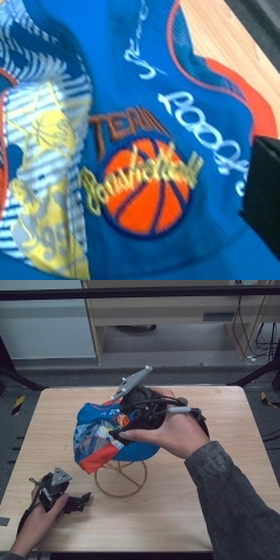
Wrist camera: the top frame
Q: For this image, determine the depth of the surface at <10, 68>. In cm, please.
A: 15.5
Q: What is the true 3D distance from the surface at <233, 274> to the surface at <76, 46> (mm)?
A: 97
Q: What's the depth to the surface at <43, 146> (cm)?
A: 12.6
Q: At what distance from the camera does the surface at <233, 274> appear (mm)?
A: 124
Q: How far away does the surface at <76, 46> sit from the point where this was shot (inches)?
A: 4.8
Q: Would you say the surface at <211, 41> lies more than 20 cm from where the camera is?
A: Yep.
